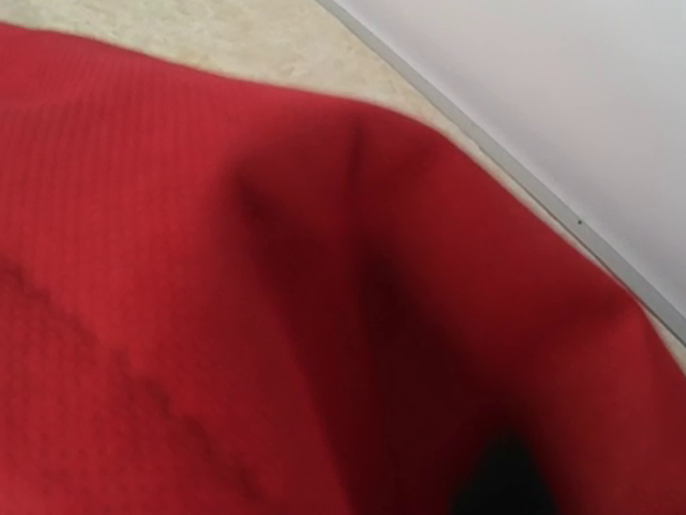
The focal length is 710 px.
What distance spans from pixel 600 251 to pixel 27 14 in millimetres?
569

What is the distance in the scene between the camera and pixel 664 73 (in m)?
0.484

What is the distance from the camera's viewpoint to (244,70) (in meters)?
0.628

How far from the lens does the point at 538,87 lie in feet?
1.909

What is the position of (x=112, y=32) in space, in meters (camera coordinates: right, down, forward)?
(-0.215, -0.208, 0.629)

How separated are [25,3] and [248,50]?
0.227 m

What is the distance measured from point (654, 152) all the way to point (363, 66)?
27.9cm

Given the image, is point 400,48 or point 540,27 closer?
point 540,27

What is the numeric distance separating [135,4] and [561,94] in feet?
1.340

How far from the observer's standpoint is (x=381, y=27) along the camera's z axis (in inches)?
27.34

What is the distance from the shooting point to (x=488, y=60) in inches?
24.07

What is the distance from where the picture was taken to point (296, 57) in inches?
25.53

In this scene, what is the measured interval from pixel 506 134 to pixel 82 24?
408 mm

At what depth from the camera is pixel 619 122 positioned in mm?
535

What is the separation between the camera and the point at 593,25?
20.22 inches

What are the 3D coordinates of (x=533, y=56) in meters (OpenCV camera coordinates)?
(0.159, -0.168, 0.571)

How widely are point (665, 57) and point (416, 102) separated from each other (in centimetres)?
23.4

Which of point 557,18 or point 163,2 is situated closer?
point 557,18

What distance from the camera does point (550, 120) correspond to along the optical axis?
589mm

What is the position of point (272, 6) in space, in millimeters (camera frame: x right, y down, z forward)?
(-71, -251, 690)

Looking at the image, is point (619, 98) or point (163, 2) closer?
point (619, 98)
